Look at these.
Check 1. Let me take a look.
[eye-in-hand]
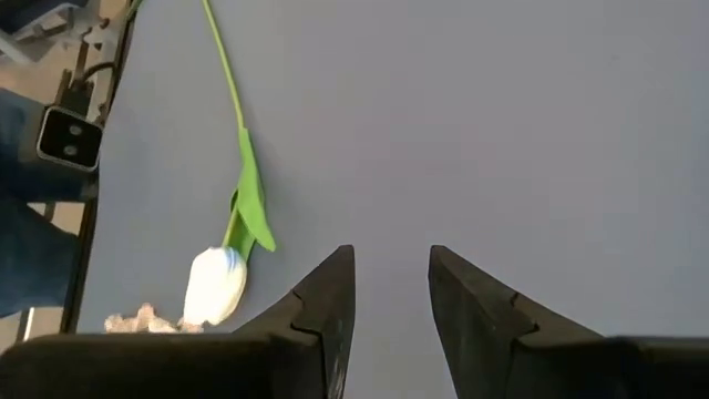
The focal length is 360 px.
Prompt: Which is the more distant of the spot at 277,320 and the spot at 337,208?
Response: spot at 337,208

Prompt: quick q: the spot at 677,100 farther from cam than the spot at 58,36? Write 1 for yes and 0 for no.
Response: 0

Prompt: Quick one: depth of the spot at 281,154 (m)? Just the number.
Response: 0.255

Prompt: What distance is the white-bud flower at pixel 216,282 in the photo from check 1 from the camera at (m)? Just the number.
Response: 0.206

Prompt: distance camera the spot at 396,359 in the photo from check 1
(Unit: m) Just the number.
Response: 0.197

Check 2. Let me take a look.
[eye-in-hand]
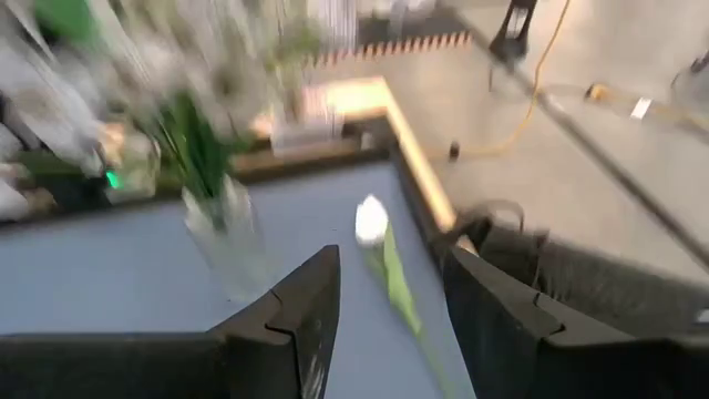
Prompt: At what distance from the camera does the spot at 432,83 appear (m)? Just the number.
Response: 2.058

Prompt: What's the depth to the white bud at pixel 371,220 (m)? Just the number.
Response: 0.372

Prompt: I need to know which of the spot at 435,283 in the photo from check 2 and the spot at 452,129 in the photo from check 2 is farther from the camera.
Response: spot at 452,129 in the photo from check 2

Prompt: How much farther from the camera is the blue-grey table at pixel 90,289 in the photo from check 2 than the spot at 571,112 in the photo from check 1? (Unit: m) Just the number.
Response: 0.147

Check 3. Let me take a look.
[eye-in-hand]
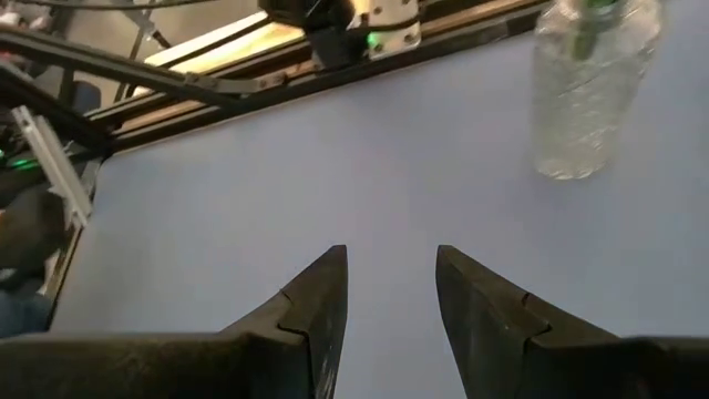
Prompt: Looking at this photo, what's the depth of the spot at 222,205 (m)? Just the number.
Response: 0.371

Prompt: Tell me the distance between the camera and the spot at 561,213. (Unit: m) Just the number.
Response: 0.247

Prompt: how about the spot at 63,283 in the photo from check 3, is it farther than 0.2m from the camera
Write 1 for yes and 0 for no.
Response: 1

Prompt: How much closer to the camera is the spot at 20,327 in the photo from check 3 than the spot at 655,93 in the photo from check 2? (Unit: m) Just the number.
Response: 1.614

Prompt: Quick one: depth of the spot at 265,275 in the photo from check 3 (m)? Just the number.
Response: 0.317

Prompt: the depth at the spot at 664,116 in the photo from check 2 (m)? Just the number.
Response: 1.881

